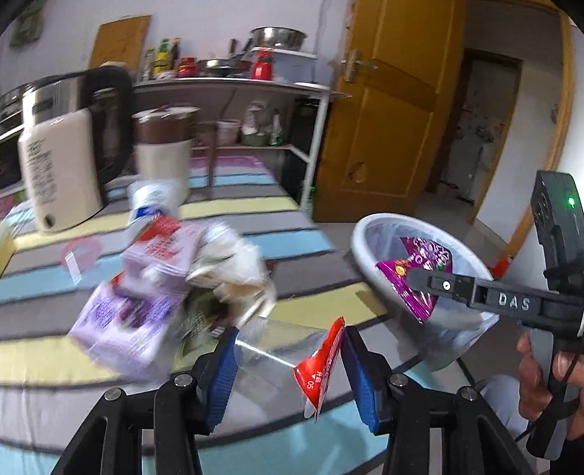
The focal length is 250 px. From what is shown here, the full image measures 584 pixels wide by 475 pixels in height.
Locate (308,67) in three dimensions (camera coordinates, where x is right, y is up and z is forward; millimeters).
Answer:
(79, 851, 1025)

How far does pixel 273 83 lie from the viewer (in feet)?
2.674

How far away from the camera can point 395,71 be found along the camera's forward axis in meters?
1.014

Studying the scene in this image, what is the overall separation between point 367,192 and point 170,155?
4.247 ft

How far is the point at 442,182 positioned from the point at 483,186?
818mm

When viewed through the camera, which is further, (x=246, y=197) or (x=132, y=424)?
(x=246, y=197)

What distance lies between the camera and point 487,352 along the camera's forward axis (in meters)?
0.693

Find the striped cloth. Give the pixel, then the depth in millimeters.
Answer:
(254, 209), 349 millimeters

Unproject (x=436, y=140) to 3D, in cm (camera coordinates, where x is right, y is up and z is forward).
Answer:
(93.1, 65.9, 134.0)

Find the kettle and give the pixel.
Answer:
[69,153]

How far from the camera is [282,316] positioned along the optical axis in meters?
0.198

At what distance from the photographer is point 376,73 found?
1.004m

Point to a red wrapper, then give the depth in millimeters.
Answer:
(322, 368), 79 millimeters

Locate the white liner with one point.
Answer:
(452, 331)

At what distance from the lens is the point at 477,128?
2536mm

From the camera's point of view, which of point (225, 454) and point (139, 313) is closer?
point (225, 454)

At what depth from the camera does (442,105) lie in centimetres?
119.3

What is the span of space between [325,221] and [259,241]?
1180mm

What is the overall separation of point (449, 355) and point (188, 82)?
1.046m

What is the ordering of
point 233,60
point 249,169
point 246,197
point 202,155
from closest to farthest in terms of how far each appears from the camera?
1. point 246,197
2. point 249,169
3. point 233,60
4. point 202,155

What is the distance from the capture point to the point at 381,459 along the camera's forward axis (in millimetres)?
102
